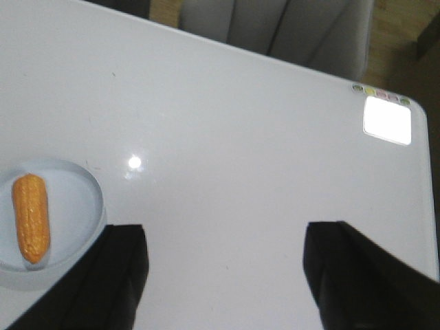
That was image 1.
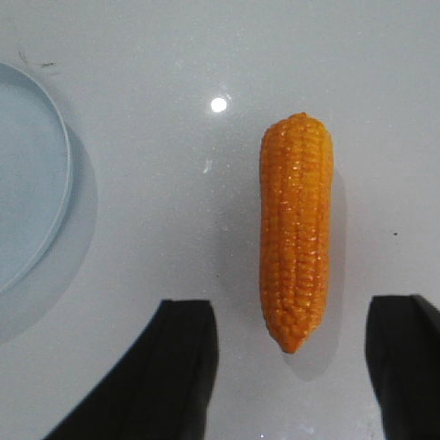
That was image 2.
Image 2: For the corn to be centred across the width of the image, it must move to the left.
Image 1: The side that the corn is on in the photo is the left.
